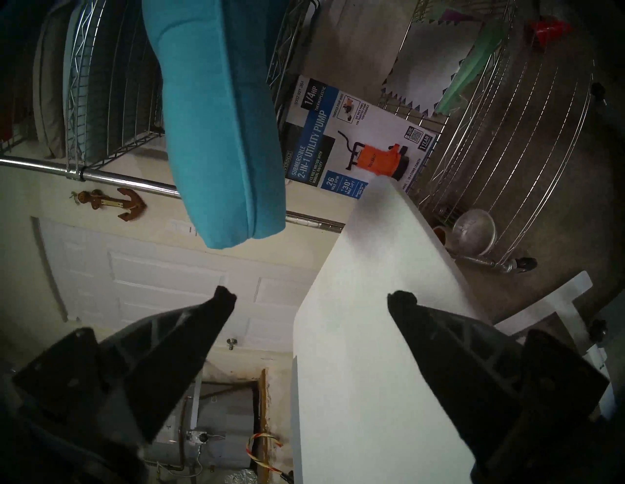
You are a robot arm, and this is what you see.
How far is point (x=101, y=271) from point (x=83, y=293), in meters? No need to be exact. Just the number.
0.28
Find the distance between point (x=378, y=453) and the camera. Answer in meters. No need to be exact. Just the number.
0.22
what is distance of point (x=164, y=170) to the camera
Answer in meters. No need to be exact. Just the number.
0.90
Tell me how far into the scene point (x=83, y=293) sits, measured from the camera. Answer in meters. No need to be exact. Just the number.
1.20
